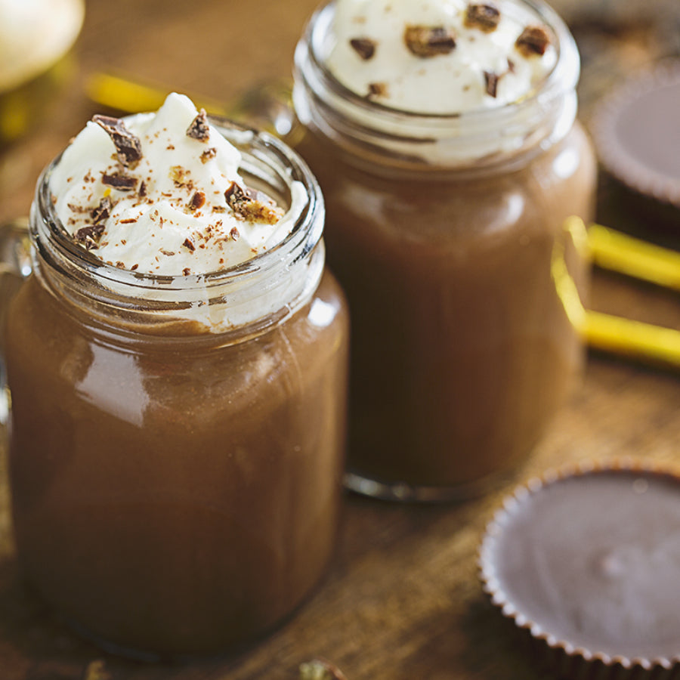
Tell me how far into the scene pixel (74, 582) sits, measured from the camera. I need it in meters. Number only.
0.373

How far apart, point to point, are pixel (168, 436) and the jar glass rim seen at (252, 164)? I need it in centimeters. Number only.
6.7

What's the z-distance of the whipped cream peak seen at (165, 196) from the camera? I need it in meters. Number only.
0.339

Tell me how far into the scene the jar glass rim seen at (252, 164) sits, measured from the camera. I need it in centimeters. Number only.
36.3

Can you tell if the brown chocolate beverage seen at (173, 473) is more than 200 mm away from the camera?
Yes

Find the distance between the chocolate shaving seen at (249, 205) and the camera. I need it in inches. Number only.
13.3

